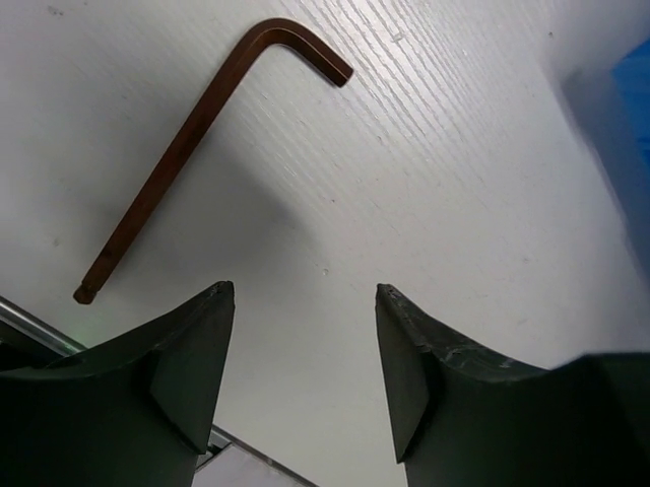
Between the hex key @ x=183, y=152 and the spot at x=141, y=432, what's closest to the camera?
spot at x=141, y=432
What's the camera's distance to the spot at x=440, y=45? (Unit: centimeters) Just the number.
18.3
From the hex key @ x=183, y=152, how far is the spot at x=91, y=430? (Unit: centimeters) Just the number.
14.8
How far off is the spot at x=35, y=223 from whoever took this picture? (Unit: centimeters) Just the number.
19.6
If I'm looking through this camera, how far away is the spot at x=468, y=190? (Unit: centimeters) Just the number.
21.9
